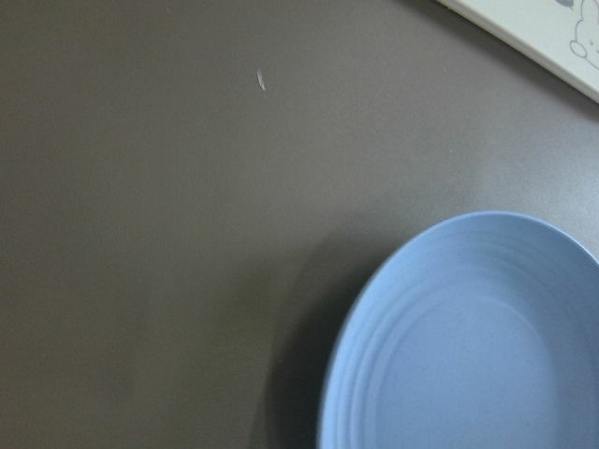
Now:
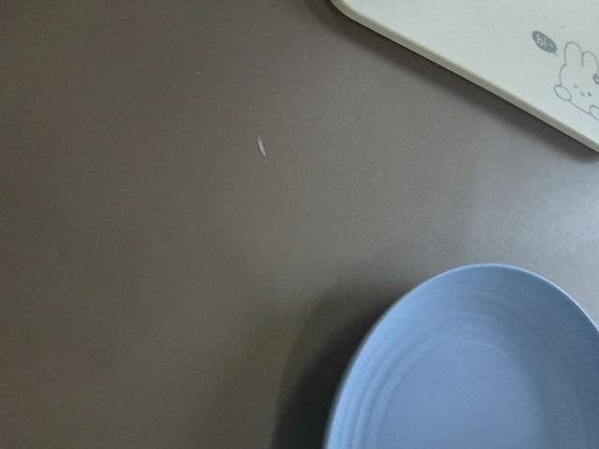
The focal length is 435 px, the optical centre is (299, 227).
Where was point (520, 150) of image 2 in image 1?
[533, 105]
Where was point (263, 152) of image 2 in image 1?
[262, 87]
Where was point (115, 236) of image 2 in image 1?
[100, 164]
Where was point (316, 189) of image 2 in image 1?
[318, 130]
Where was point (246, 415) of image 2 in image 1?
[238, 361]
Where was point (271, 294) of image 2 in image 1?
[268, 236]
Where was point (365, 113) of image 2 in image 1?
[372, 54]
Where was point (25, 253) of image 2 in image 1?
[1, 175]
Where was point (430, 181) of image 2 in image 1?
[438, 130]
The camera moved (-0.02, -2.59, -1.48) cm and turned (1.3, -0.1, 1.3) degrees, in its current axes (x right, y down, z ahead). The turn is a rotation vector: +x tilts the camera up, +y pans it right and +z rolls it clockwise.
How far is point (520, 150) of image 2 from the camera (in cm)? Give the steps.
Same point in image 1: (533, 105)
Lens distortion: small
Without the rotation = (533, 105) rotated by (-1.3, 0.1, -1.3) degrees = (530, 110)
Parallax in y = 110 − 150 = -40 px
Pixels from centre = 110 − 227 = -117 px
Depth = (focal length × move down − pixels from centre × move ahead) / parallax = (435 × (-2.59) − (-117) × (-1.48)) / (-40) = (-1126.65 − 173.16) / (-40) = -1299.81 / (-40) = 32.5 cm
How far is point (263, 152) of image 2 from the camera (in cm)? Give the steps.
Same point in image 1: (262, 87)
Lens distortion: small
Without the rotation = (262, 87) rotated by (-1.3, 0.1, -1.3) degrees = (260, 99)
Parallax in y = 99 − 152 = -53 px
Pixels from centre = 99 − 227 = -128 px
Depth = (focal length × move down − pixels from centre × move ahead) / parallax = (435 × (-2.59) − (-128) × (-1.48)) / (-53) = (-1126.65 − 189.44) / (-53) = -1316.09 / (-53) = 24.8 cm
